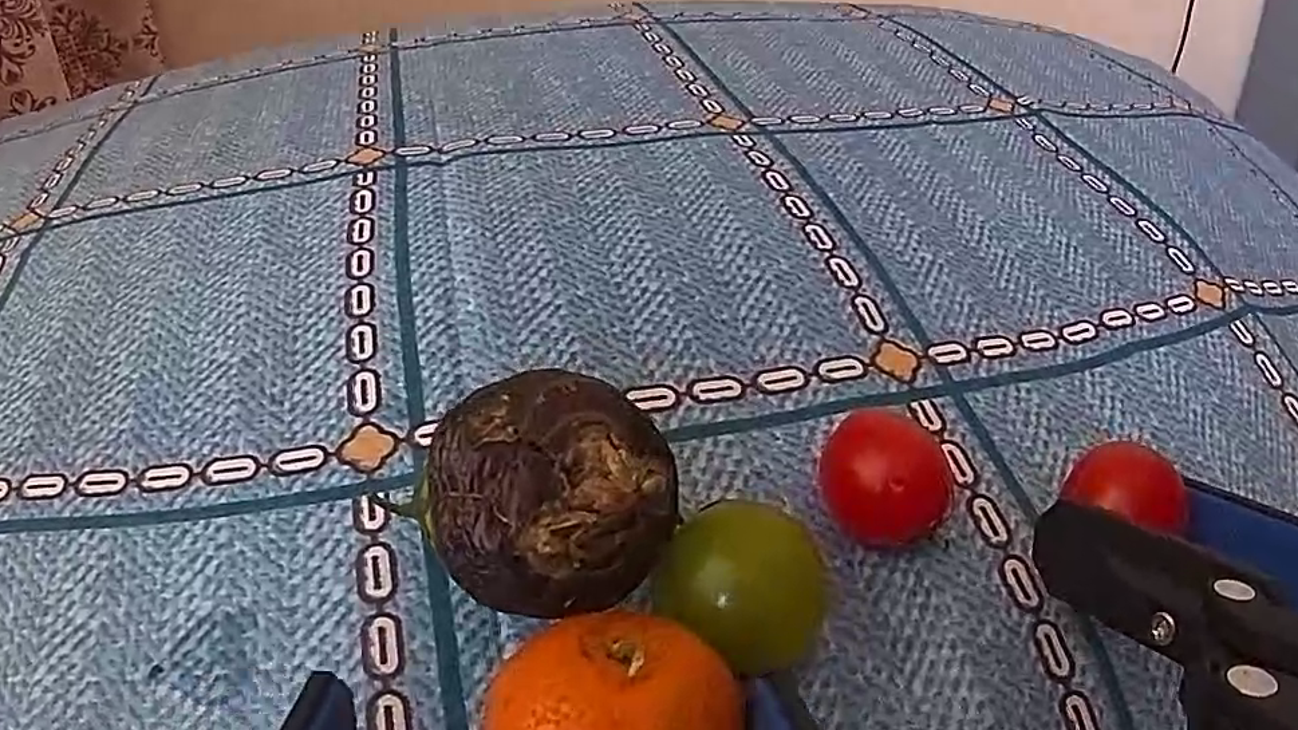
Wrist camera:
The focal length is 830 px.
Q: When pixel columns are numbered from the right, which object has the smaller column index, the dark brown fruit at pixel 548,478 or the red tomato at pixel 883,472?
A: The red tomato
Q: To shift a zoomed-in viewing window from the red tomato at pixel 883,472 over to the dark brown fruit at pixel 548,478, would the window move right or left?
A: Left
